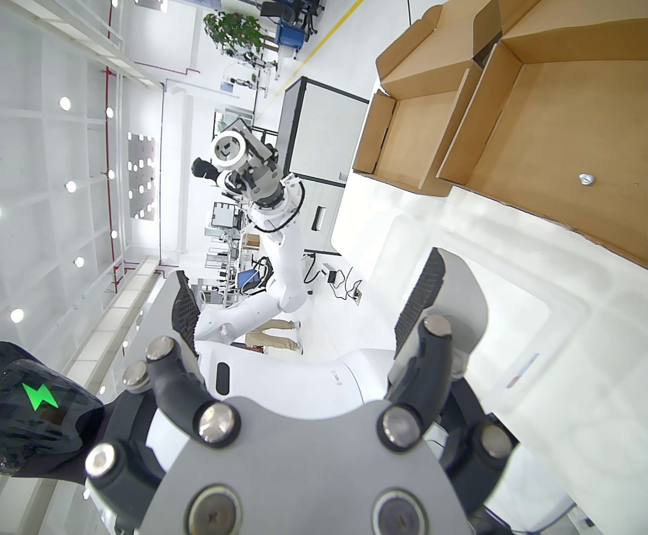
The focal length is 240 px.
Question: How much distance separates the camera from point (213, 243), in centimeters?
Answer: About 512.1 cm.

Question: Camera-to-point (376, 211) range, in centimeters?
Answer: About 69.9 cm.

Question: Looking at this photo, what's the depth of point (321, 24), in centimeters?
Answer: About 348.0 cm.

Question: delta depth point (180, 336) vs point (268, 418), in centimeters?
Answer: About 2.1 cm.

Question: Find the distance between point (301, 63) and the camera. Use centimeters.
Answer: About 409.2 cm.

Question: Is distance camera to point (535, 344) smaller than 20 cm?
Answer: No.

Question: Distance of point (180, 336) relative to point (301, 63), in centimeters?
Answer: About 530.5 cm.

